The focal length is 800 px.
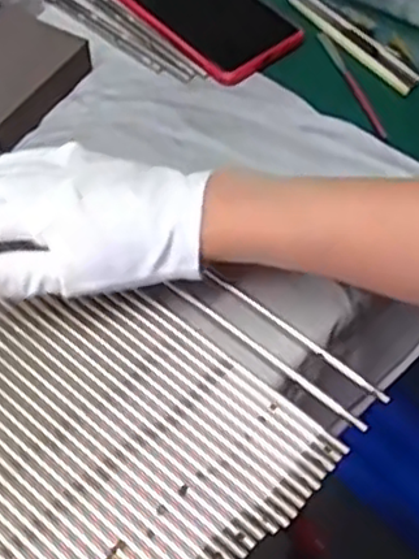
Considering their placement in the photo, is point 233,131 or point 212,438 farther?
point 233,131

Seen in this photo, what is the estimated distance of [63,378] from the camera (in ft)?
1.39

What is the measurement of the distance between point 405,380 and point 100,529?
0.52m

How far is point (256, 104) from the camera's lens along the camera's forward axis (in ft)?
1.70

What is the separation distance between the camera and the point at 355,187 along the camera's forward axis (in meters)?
0.40

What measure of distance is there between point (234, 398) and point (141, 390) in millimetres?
49

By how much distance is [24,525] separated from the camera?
375 mm

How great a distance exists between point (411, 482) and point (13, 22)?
712 mm

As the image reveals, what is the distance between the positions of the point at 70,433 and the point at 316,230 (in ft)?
0.52

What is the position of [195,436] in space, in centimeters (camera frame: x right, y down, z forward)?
(-0.7, 7.8, 40.3)

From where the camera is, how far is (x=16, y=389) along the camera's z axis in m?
0.42

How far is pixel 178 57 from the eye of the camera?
54.8cm

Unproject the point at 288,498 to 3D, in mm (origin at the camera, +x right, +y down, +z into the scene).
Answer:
(38, 104, 384)

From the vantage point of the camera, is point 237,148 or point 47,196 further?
point 237,148

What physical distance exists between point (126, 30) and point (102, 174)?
0.18 metres

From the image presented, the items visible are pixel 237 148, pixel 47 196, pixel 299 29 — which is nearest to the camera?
pixel 47 196

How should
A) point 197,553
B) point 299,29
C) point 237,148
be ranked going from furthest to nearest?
point 299,29 > point 237,148 > point 197,553

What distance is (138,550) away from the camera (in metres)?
0.37

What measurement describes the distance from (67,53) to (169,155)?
0.10 meters

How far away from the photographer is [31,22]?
21.30 inches

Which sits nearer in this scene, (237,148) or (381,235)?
(381,235)

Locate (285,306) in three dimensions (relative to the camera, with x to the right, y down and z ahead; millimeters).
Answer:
(42, 15, 443)

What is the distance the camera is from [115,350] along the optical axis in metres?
0.43
